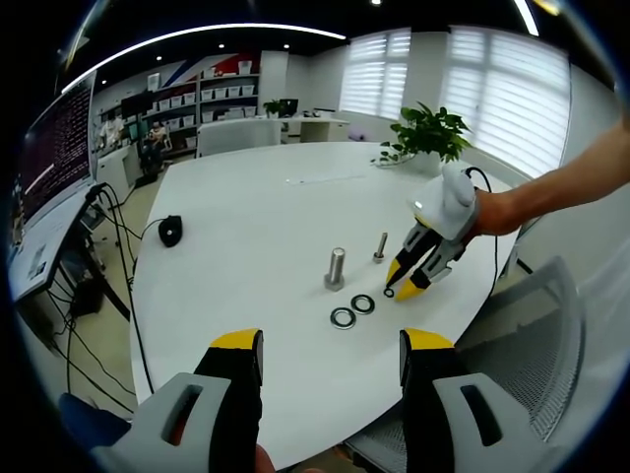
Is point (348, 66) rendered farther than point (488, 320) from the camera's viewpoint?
Yes

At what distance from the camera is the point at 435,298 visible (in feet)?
1.02

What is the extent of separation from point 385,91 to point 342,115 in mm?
1093

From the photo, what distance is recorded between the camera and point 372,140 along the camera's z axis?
315.9 centimetres

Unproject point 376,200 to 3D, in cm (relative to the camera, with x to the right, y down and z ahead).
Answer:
(15.0, -11.9, 58.8)

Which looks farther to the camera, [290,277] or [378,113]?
[378,113]

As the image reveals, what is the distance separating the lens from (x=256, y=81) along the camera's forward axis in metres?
3.20

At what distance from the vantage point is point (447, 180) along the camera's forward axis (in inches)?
7.37

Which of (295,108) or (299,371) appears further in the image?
(295,108)

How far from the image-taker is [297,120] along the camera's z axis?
8.365 ft

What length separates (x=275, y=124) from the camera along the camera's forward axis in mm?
1003

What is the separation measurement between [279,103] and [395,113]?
178.6 cm

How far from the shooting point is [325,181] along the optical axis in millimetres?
665

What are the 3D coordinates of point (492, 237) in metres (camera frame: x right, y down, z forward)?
(0.527, -0.010, 0.501)

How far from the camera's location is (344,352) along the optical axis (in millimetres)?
234

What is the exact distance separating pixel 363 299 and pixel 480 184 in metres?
1.17

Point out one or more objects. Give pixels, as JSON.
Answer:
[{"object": "forearm", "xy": [551, 186]}]

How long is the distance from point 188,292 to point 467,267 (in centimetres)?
54.3
